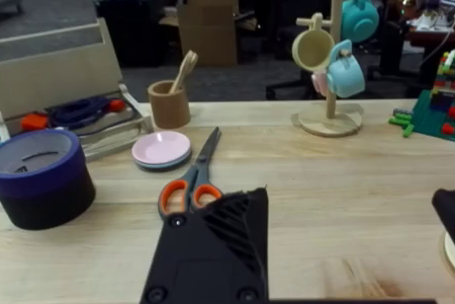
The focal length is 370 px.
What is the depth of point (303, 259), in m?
0.373
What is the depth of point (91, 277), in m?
0.359
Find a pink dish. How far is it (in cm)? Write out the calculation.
Pixel: (162, 147)
Edge pixels: (132, 147), (189, 147)
Size in pixels = 189 - 132 = 57 px
True size ≈ 8.0 cm
Distance from the camera = focal length × true size / size in pixels = 370 × 8.0 / 57 = 51.9 cm
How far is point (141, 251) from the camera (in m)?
0.384
